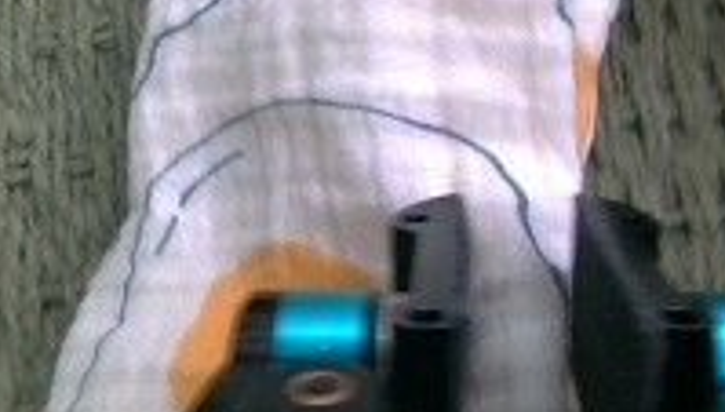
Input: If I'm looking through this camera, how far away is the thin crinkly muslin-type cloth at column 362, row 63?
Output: 11.1 cm.
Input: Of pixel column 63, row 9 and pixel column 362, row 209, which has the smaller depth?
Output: Pixel column 362, row 209.
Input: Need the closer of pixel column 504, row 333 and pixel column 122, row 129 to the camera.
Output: Pixel column 504, row 333.
